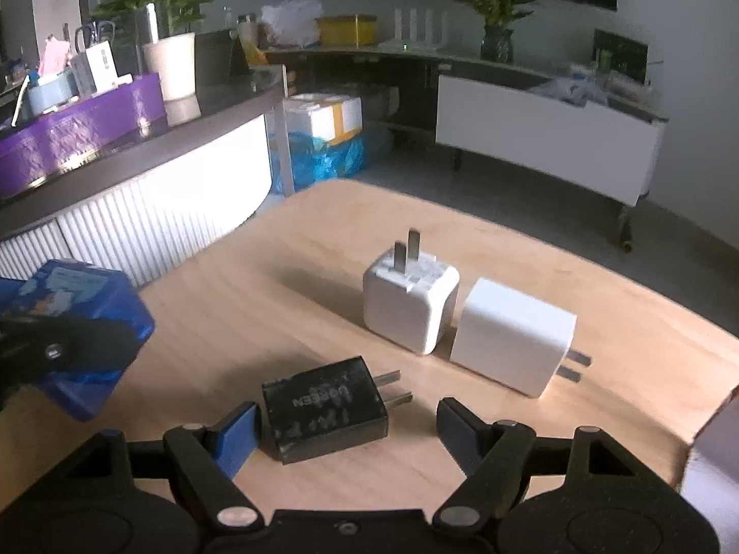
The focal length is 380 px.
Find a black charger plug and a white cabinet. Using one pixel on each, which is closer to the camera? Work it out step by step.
Black charger plug: pixel (326, 415), depth ≈ 13.6 cm
White cabinet: pixel (545, 137), depth ≈ 76.4 cm
Compare the depths: 13.6 < 76.4
Closer: black charger plug
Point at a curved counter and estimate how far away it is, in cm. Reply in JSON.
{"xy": [153, 162], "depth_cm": 33.7}
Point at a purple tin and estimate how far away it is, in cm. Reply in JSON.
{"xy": [71, 132], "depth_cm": 27.2}
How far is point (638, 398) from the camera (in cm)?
15.0
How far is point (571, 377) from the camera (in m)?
0.164
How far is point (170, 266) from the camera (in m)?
0.477
